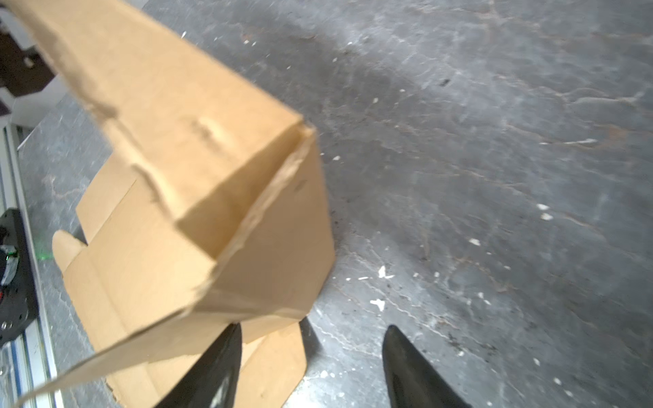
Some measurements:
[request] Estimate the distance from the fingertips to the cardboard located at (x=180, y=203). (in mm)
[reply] Close to 71 millimeters.
